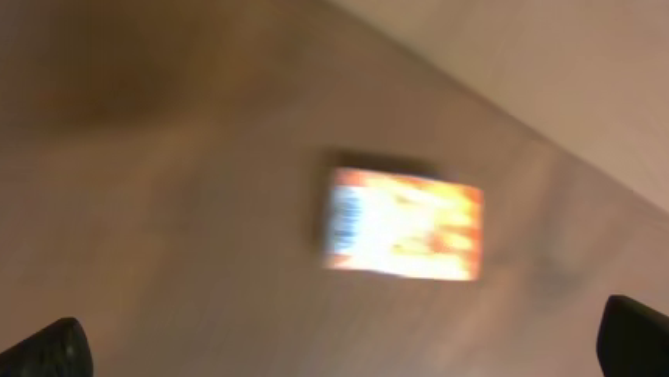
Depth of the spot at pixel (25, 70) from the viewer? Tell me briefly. 27 cm.
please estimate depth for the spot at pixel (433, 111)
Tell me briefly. I'd estimate 32 cm.
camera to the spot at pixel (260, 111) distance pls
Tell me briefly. Estimated at 30 cm.
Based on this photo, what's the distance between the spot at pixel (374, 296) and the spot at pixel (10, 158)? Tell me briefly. 21 cm or so.
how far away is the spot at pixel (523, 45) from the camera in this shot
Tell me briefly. About 32 cm.
